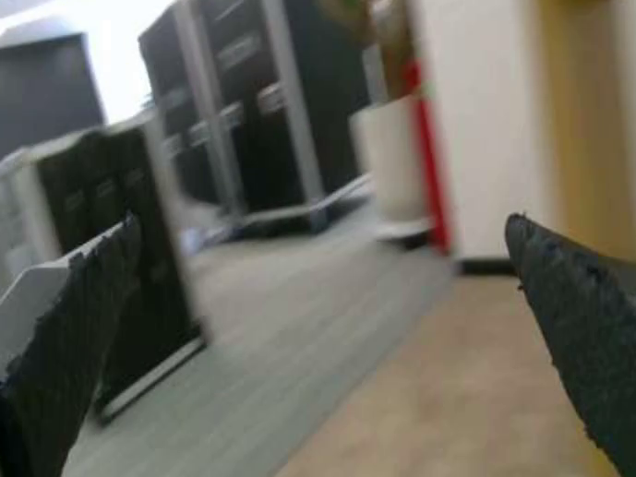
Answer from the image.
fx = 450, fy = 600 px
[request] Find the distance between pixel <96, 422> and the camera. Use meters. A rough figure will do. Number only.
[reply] 1.4
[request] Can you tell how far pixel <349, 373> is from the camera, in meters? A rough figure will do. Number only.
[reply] 1.2
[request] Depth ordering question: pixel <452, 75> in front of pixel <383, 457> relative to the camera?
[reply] No
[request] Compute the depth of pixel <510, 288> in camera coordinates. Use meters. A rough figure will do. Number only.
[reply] 1.3
